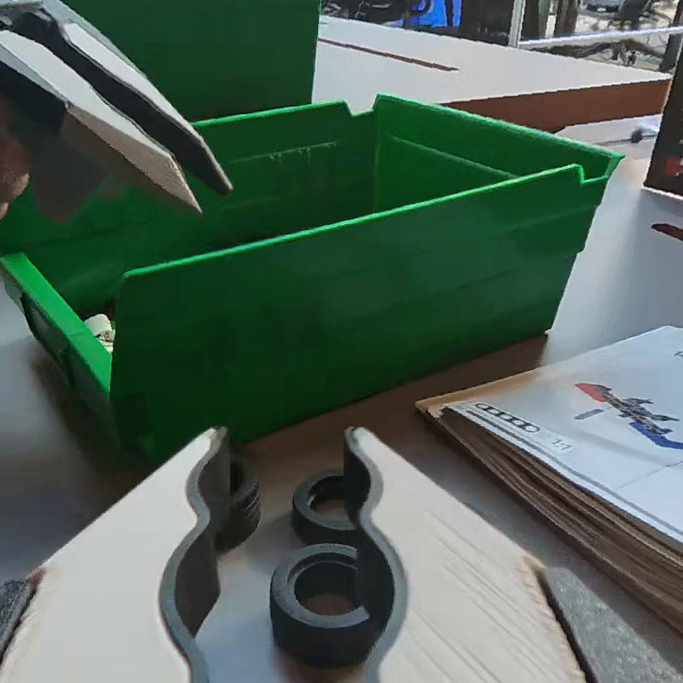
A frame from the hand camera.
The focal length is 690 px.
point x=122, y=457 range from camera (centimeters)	33
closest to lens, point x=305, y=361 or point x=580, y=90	point x=305, y=361
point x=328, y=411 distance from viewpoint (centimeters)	37
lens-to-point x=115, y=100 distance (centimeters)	35
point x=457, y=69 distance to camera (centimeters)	86
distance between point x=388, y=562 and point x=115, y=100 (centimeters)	31
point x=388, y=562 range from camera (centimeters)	10
